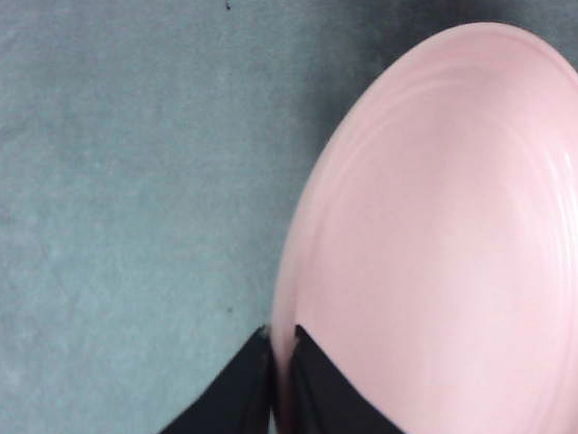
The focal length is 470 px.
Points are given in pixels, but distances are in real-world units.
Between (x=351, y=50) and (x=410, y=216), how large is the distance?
228 millimetres

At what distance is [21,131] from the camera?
1.333 feet

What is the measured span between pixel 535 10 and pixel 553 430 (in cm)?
29.2

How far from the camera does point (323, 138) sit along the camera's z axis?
1.221 feet

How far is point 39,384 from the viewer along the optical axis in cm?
39.2

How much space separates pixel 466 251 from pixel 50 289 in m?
0.34

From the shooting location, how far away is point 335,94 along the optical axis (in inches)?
14.67

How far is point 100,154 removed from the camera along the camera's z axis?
0.40m

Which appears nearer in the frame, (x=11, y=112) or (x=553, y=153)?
(x=553, y=153)

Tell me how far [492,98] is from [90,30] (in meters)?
0.34

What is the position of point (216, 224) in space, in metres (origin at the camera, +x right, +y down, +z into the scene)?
(-0.058, 0.006, 0.380)

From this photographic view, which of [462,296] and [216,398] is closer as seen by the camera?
[216,398]

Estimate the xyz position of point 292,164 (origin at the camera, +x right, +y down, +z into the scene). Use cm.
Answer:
(0.3, -4.2, 37.4)

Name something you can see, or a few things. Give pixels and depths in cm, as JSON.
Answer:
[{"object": "pink plate", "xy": [451, 260], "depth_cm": 19.9}]

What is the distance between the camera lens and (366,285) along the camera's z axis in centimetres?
17.2

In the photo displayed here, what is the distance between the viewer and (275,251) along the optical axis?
372 mm

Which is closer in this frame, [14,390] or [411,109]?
[411,109]

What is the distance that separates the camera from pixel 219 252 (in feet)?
1.24
